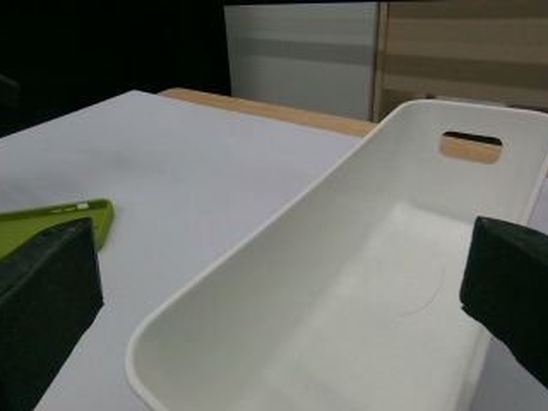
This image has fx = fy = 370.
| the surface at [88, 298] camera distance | 83 mm |
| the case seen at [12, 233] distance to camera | 336 mm |
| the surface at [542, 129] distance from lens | 251 mm |
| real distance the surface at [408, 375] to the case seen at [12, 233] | 354 mm |
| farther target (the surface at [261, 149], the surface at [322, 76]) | the surface at [322, 76] |
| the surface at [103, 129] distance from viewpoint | 561 mm |
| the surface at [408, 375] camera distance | 206 mm |
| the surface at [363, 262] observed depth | 279 mm |
